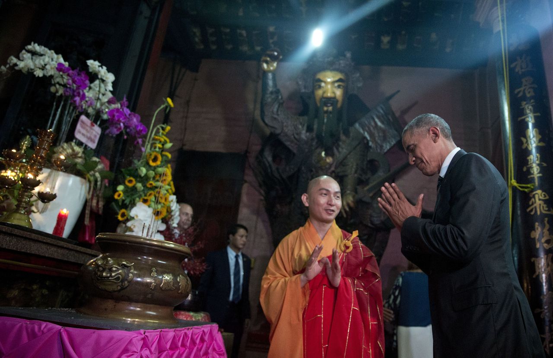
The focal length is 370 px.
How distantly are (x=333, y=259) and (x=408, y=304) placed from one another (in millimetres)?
1415

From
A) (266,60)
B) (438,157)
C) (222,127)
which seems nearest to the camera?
(438,157)

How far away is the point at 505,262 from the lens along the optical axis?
1.35 metres

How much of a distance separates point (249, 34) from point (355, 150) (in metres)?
2.56

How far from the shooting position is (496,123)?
15.7 ft

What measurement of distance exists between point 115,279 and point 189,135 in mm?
4786

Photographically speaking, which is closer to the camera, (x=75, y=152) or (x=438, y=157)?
(x=438, y=157)

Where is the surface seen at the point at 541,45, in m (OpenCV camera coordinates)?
(2.13, -1.08, 3.02)

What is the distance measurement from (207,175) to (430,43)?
381 cm

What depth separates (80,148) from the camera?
86.5 inches

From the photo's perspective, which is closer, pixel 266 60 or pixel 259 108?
pixel 266 60

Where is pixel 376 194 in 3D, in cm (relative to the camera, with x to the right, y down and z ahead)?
(125, 19, 469)

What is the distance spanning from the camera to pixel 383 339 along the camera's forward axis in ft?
6.40

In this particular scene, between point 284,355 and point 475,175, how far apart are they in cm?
124

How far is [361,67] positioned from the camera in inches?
231

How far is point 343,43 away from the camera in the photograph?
5691mm

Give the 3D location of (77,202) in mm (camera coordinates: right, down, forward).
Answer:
(-1116, 133, 2098)

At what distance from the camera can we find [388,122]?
200 inches

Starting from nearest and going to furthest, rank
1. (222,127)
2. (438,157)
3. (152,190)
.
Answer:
(438,157), (152,190), (222,127)

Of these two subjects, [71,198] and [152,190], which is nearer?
[71,198]

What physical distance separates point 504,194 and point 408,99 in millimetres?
4435

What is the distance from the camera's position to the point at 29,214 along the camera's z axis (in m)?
1.78

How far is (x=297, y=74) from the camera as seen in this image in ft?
19.2
